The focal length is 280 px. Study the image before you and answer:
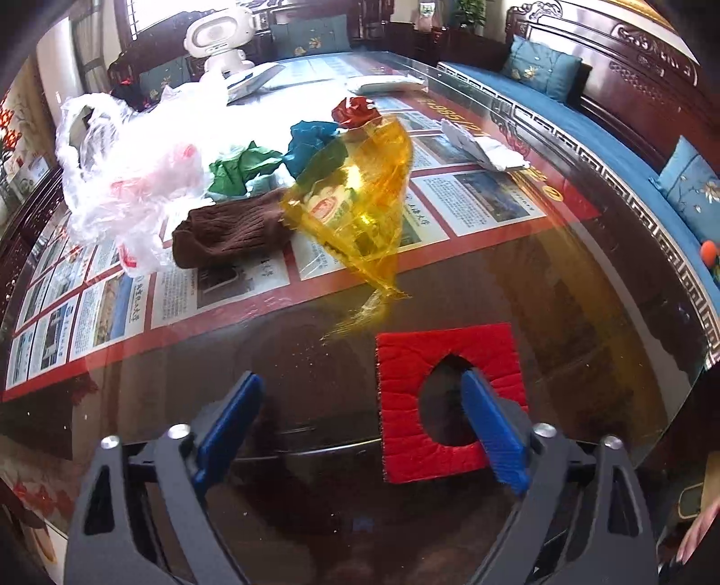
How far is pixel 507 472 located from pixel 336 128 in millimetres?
245

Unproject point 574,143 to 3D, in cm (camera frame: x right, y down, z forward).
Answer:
(63.3, -46.4, 53.4)

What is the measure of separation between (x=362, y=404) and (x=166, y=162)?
16.3 centimetres

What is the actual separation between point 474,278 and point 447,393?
0.071 m

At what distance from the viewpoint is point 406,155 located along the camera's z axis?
0.417 feet

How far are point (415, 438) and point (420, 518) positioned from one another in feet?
0.130

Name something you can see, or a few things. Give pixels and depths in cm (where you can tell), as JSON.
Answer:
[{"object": "yellow cellophane wrapper", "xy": [360, 198], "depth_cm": 11.8}, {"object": "red crumpled wrapper", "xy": [355, 110], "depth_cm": 23.0}, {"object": "brown knitted cloth", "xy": [229, 234], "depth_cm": 16.0}, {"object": "white crumpled wrapper", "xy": [486, 149], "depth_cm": 21.7}, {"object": "white packet", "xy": [386, 83], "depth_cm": 34.5}, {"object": "clear plastic bag", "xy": [131, 162]}]

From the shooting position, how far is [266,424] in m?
0.112

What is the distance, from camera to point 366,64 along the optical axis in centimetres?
55.2

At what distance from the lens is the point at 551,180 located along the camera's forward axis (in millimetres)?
222

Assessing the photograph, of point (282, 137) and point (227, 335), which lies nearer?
point (227, 335)

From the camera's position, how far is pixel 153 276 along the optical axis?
0.160 metres

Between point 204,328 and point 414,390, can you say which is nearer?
point 414,390

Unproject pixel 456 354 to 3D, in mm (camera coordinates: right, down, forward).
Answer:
(42, 24, 117)

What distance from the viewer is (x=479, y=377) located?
0.098 metres

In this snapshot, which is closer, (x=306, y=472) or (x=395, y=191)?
(x=306, y=472)

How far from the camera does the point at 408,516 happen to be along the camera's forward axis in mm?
89

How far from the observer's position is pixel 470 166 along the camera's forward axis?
0.223 meters
